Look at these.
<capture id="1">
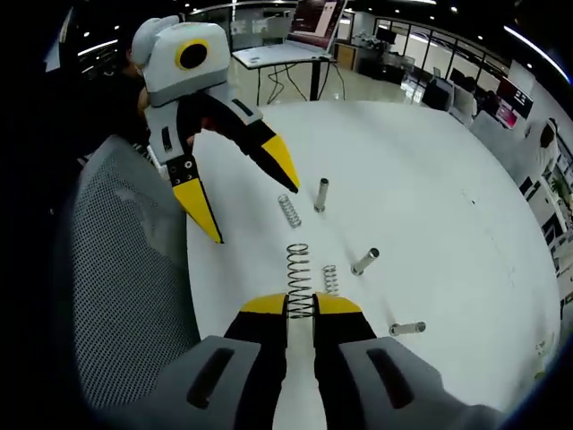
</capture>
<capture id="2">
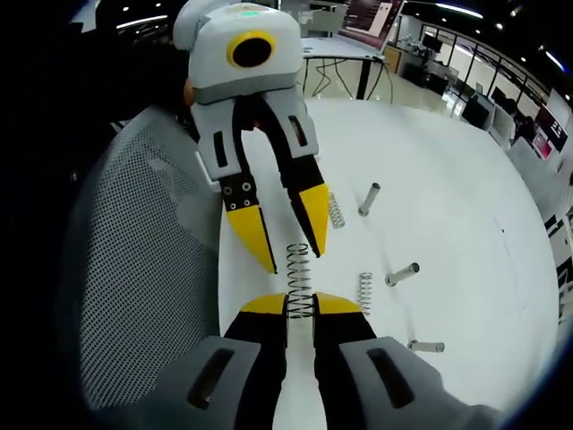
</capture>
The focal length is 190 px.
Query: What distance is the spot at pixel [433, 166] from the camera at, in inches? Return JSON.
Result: {"estimate_in": 13.2}
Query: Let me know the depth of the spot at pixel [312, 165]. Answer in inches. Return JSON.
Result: {"estimate_in": 5.0}
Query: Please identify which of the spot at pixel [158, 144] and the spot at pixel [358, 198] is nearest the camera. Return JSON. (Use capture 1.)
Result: {"estimate": "spot at pixel [158, 144]"}
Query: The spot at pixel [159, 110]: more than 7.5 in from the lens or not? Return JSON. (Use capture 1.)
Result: {"estimate": false}
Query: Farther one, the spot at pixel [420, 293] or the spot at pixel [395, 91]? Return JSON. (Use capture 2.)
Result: {"estimate": "spot at pixel [395, 91]"}
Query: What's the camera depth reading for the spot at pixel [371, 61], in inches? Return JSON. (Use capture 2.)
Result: {"estimate_in": 15.5}
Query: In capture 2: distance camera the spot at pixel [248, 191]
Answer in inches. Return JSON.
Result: {"estimate_in": 4.6}
